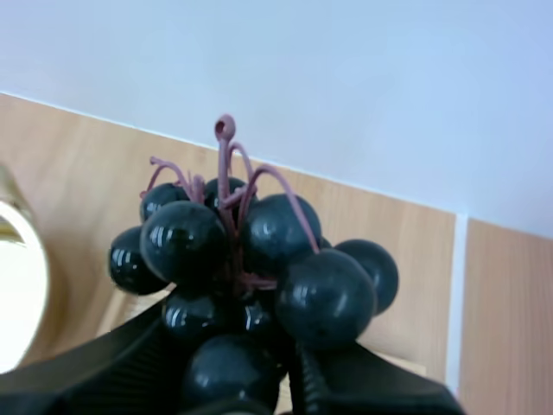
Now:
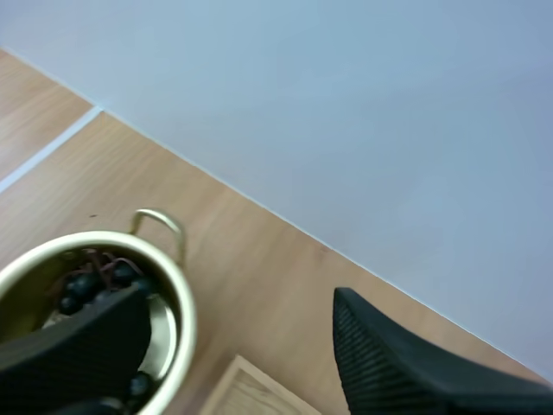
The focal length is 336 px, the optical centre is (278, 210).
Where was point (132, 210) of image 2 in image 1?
out of view
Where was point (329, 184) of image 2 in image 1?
[154, 65]
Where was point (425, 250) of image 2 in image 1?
[281, 109]
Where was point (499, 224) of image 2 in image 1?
[317, 40]
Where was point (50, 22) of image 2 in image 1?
out of view
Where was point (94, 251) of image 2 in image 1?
out of view
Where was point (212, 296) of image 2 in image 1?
[91, 232]
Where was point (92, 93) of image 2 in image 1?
out of view
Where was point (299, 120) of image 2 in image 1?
out of view
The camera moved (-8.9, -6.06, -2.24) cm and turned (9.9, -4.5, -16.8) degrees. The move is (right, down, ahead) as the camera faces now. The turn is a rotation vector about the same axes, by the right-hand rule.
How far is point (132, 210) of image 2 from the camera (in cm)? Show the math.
Match in image 1: out of view, so can't triangulate
Estimated depth ~ 37.4 cm
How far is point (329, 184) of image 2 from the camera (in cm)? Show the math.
Match in image 1: (154, 65)
Lens distortion: small
Corrected for the turn = (154, 65) rotated by (-9.9, 4.5, 16.8) degrees = (224, 108)
Parallax in x = 224 - 329 = -105 px
Pixels from centre = 224 - 278 = -54 px
Depth = (focal length * move right - pixels from centre * move ahead) / parallax = (336 * (-8.9) - (-54) * (-2.24)) / (-105) = (-2990.4 - 120.96) / (-105) = -3111.36 / (-105) = 29.6 cm
